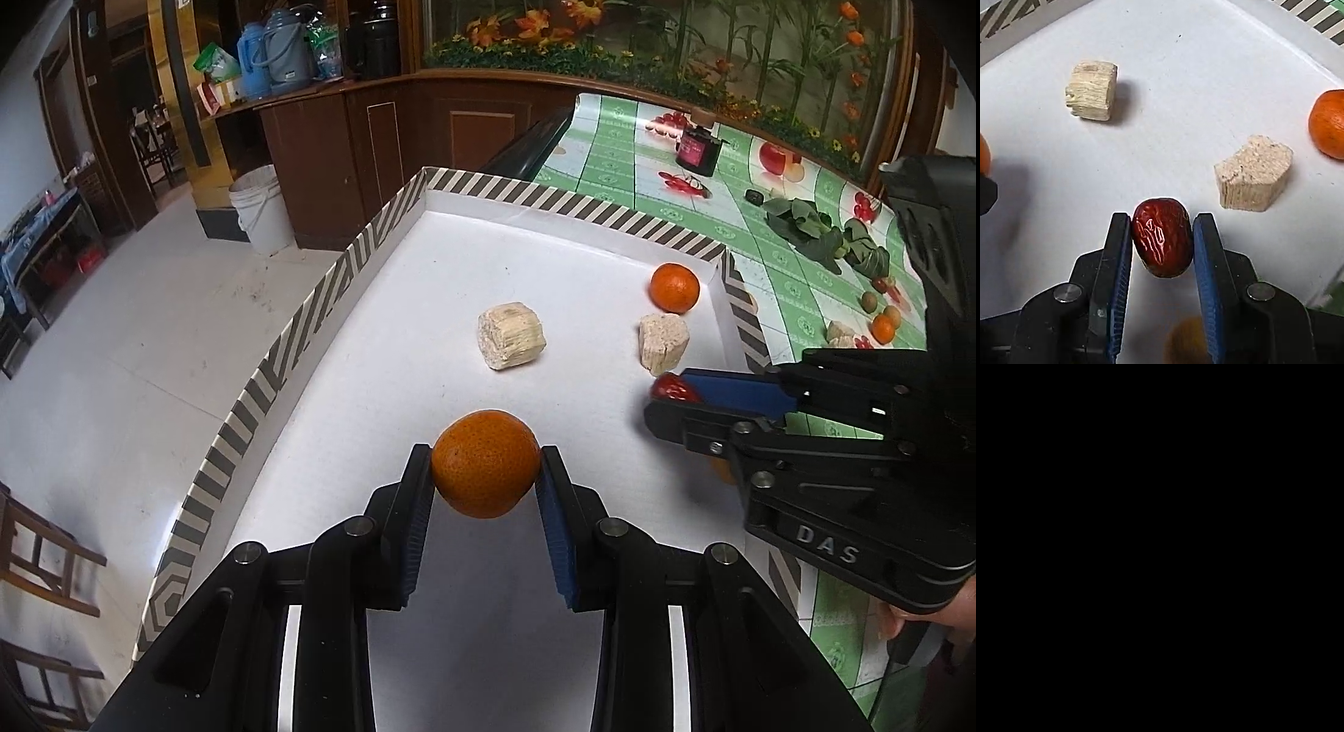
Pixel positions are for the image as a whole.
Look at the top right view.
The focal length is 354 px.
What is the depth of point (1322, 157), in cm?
15.4
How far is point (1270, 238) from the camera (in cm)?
13.7
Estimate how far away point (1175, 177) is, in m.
0.16
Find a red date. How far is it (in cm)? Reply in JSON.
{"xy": [1161, 245], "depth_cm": 11.1}
